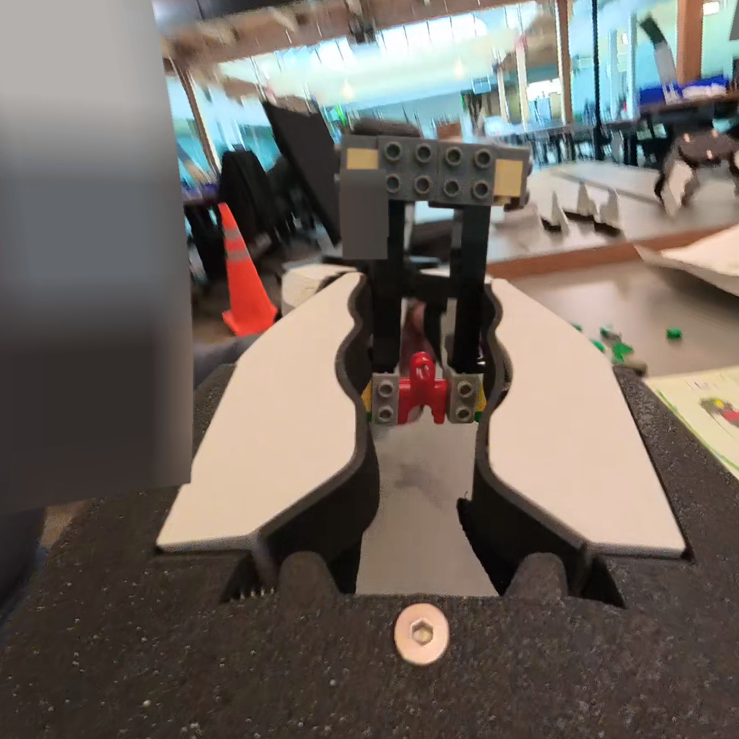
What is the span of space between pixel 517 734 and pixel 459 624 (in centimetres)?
1.0

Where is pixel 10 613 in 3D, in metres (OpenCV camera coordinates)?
(-0.200, 0.135, 0.311)

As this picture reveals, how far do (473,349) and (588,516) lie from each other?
7.4 centimetres

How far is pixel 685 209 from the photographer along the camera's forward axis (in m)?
0.626

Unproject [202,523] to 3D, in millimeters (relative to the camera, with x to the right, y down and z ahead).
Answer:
(-22, 20, 71)

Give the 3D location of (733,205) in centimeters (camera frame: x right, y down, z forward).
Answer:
(53.7, -24.3, 59.0)

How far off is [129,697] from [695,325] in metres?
0.460

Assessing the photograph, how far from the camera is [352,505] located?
0.245 feet

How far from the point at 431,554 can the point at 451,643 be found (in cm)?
20.2

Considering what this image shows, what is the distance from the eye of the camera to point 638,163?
163.44 inches

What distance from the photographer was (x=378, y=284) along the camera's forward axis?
0.420 ft

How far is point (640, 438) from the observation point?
0.074 metres

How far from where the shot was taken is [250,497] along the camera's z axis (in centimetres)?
7.3

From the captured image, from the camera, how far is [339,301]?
113 mm

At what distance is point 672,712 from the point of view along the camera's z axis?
0.147ft

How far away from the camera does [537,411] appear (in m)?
0.081
